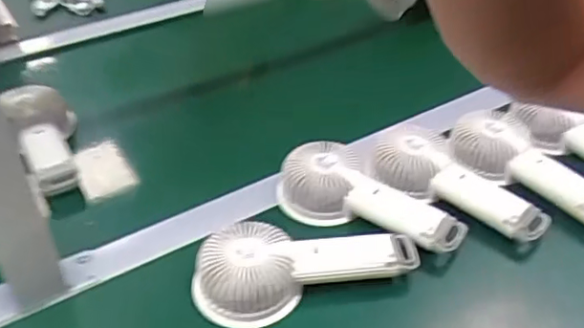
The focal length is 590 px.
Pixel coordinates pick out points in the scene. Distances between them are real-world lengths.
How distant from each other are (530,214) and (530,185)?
0.051 meters

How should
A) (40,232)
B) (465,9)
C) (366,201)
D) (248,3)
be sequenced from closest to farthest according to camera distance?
(465,9) → (40,232) → (366,201) → (248,3)

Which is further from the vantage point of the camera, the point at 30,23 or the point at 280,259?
the point at 30,23

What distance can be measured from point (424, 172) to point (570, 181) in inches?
5.37

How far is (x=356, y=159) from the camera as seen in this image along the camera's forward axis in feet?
1.899

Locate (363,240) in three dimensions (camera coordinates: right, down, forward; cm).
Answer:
(6.1, 6.5, 50.5)

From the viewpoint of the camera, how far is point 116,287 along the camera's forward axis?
501mm

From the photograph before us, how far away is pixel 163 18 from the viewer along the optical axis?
0.936m

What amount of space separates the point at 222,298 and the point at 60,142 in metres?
0.287

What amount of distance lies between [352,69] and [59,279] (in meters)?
0.522

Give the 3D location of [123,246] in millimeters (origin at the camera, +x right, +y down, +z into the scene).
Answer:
(-155, 76, 554)

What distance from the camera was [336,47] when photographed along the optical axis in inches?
32.71

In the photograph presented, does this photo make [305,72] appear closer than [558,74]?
No

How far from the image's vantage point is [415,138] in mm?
602

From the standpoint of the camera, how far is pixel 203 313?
18.90 inches

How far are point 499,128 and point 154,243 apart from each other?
365mm

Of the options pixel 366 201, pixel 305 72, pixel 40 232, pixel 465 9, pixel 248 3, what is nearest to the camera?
pixel 465 9

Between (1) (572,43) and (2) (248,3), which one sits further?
(2) (248,3)

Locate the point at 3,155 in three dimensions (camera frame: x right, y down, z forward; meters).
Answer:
(-0.196, -0.006, 0.408)

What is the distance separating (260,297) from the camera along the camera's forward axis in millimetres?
474

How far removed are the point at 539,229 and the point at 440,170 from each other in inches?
4.04

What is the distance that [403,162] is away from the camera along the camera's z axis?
57.6cm

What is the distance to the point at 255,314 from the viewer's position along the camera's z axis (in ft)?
1.556
